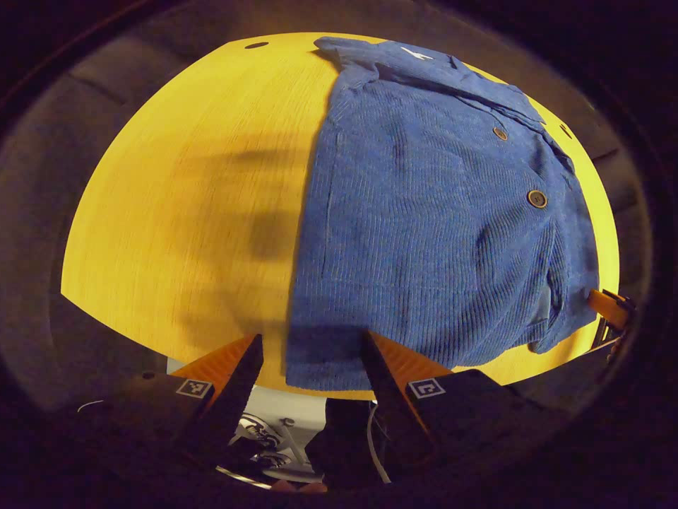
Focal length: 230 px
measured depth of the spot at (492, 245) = 158 millimetres.
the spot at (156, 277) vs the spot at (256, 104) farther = The spot at (256, 104).
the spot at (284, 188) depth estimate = 170 millimetres.
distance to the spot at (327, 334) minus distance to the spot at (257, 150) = -29 millimetres.
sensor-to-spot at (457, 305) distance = 155 millimetres.
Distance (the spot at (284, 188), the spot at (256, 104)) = 144 millimetres.
